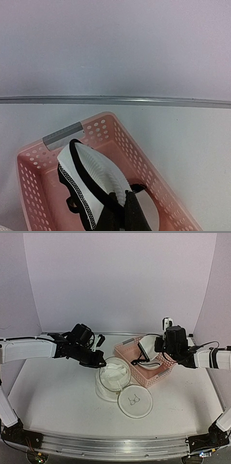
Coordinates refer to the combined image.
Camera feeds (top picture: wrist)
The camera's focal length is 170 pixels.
Query: From the camera's point of view, is pixel x=207, y=87 or pixel x=38, y=17 farther away?
(A) pixel x=207, y=87
(B) pixel x=38, y=17
Result: (A) pixel x=207, y=87
Query: How far from the camera would you say pixel x=96, y=73 is?
(A) 13 cm
(B) 88 cm
(C) 24 cm
(D) 46 cm
Result: (D) 46 cm
Query: Which is farther out, pixel x=118, y=207 or pixel x=186, y=52?
(A) pixel x=186, y=52
(B) pixel x=118, y=207
Result: (A) pixel x=186, y=52
Query: How far does pixel x=136, y=11 lie from the point of view of this shot?
(A) 19 cm
(B) 32 cm
Result: (B) 32 cm
